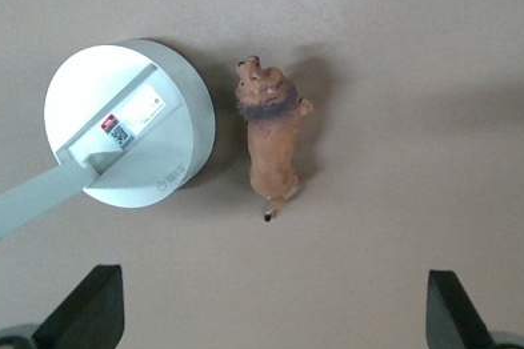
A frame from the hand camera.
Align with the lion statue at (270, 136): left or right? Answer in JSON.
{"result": "left"}

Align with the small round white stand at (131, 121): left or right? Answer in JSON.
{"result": "left"}

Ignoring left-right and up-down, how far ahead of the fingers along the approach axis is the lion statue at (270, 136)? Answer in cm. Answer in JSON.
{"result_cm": 14.1}

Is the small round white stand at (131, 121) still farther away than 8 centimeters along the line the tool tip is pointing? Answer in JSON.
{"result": true}

